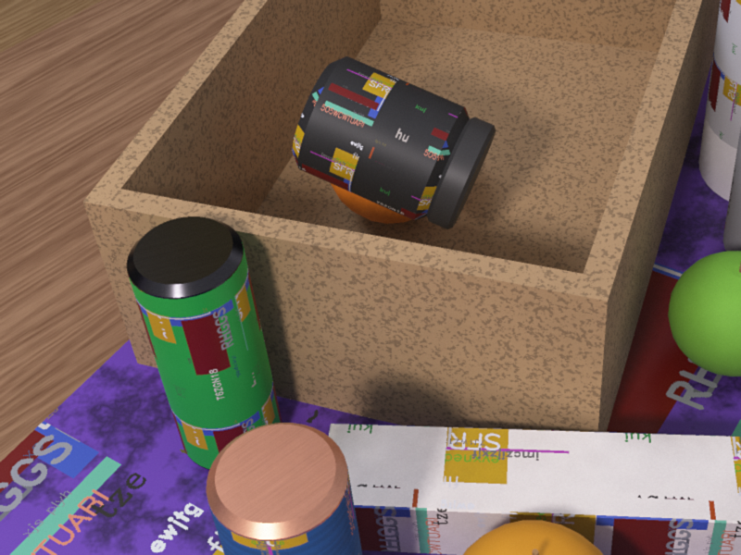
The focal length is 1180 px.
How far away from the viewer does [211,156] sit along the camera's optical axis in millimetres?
673

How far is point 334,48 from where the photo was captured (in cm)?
82.0

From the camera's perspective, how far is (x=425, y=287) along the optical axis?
1.757 ft

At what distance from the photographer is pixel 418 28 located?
883 mm

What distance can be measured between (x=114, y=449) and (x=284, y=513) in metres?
0.226

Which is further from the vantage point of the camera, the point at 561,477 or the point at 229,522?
the point at 561,477

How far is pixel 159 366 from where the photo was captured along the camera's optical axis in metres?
0.559

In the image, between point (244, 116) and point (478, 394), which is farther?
point (244, 116)

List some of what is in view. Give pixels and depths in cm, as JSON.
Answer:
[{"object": "jar", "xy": [391, 142], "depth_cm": 60.2}, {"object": "box", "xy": [543, 481], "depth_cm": 53.8}]

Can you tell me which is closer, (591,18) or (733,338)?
(733,338)

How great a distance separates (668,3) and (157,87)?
1.205 feet

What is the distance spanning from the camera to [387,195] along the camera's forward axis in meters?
0.617

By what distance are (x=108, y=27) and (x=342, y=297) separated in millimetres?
466

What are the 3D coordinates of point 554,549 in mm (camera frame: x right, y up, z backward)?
(74, -110, -477)

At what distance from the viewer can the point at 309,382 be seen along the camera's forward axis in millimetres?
618

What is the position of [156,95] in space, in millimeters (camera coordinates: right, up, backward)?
(-155, 132, -856)

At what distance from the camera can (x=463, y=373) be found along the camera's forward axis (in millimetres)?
568

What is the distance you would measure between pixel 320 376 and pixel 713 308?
20.1 centimetres
